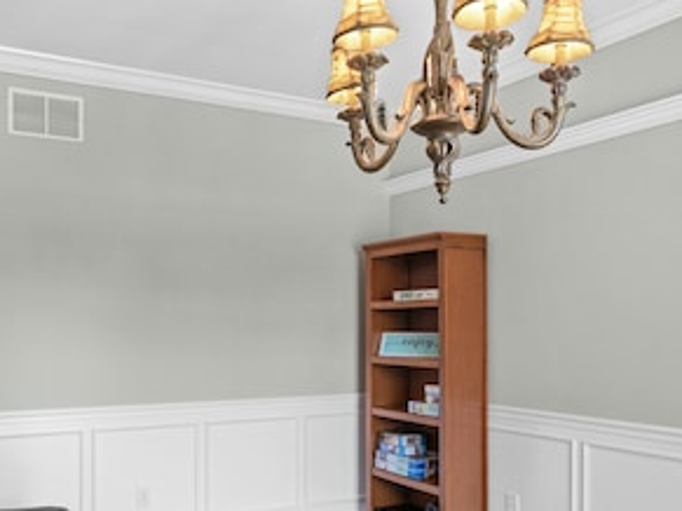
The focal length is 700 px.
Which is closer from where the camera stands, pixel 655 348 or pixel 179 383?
pixel 655 348

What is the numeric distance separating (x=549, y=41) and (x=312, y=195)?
2487 mm

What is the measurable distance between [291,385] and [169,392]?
81cm

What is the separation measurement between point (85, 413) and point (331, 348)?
1619 millimetres

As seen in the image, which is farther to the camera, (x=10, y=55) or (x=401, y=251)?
(x=401, y=251)

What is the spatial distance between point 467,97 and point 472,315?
1988mm

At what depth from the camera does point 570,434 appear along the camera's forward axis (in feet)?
11.5

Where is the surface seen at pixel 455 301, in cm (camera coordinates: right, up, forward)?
(59, -26, 388)

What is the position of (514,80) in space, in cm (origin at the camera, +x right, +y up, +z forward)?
(88, 90, 402)

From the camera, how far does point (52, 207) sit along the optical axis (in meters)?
3.55

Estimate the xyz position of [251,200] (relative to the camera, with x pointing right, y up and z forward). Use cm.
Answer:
(-55, 32, 424)

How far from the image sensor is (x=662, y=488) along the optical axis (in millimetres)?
3143

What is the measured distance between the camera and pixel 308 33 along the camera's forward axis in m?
3.54

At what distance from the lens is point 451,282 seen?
387 cm

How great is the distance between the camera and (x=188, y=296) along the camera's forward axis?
3.92m

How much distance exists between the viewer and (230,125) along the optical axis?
13.8ft

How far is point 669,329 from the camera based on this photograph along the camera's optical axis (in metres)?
3.21

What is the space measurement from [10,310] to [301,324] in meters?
1.74

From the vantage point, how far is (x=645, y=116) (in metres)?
3.37

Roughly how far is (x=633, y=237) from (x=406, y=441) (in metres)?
1.63
